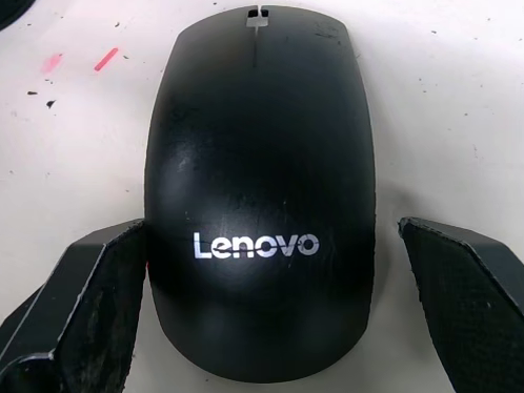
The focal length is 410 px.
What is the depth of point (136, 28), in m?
0.147
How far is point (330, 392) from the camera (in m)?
0.092
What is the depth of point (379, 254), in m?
0.104
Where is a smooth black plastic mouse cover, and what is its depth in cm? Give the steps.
Position in the image: (260, 201)
Edge pixels: (145, 194), (374, 194)
Span in pixels = 374 - 145 = 229 px
Physical span: about 5.3 cm
Depth = focal length * physical span / span in pixels = 410 * 5.3 / 229 = 9.5 cm
